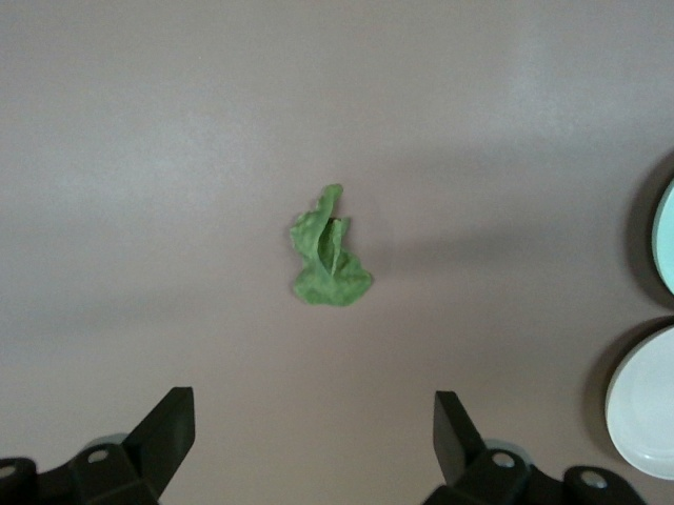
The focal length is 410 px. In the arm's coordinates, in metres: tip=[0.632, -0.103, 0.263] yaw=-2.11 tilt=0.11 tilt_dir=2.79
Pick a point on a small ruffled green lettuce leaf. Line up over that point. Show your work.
Small ruffled green lettuce leaf: at (333, 278)
Spot straight below the gripper: (324, 277)
Gap right in the picture ≈ 0.008 m
Gap up in the picture ≈ -0.001 m
Picture right, in the arm's axes = (cos(yaw), sin(yaw)) = (cos(-2.11), sin(-2.11)) = (-0.513, -0.858)
Picture up, in the arm's axes = (-sin(yaw), cos(yaw)) = (0.858, -0.513)
Move = gap right × picture right + gap up × picture up = 0.008 × (-0.513, -0.858) + (-0.001) × (0.858, -0.513) = (-0.005, -0.006) m
Goal = tip + move = (0.632, -0.103) + (-0.005, -0.006) = (0.627, -0.109) m
Distance to move = √((-0.005)² + (-0.006)²) = 0.008 m
Lined up already (within 0.02 m)? 0.008 < 0.02, so yes
